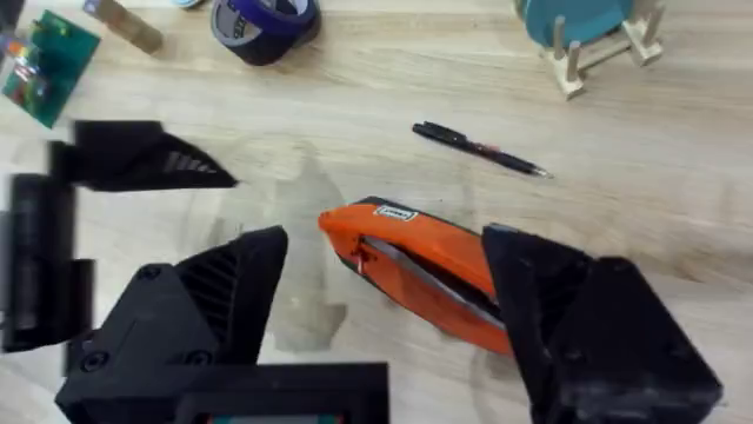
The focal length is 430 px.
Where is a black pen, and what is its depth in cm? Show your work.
Position in the image: (430, 130)
Edge pixels: (414, 124), (551, 176)
Size in pixels = √((551 − 414)² + (176 − 124)²) = 147 px
Real size ≈ 14.3 cm
Depth = focal length × real size / size in pixels = 430 × 14.3 / 147 = 41.8 cm
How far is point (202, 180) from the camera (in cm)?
30.9
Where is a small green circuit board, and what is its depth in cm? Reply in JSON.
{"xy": [66, 42], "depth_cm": 68.7}
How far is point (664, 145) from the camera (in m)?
0.368
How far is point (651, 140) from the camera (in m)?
0.372
